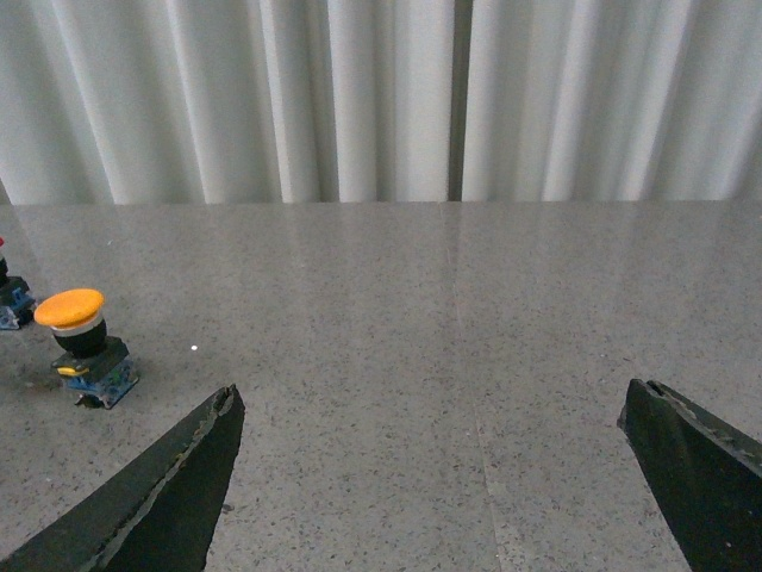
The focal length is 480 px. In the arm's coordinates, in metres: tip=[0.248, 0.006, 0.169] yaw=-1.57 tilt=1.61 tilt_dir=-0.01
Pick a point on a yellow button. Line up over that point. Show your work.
Yellow button: at (69, 309)
Where the gripper would land: below the image
Gap right in the image: about -0.207 m
Gap up in the image: about 0.178 m
Image right, in the arm's axes = (cos(yaw), sin(yaw)) = (cos(-1.57), sin(-1.57)) = (0.001, -1.000)
Image up, in the arm's axes = (-sin(yaw), cos(yaw)) = (1.000, 0.001)
Move = gap right * image right + gap up * image up = -0.207 * (0.001, -1.000) + 0.178 * (1.000, 0.001) = (0.178, 0.207) m
Goal = tip + move = (0.248, 0.006) + (0.178, 0.207) = (0.426, 0.213) m
Length of the move = sqrt(0.178^2 + 0.207^2) = 0.273 m
Lined up already (within 0.02 m)? 0.273 >= 0.02, so no
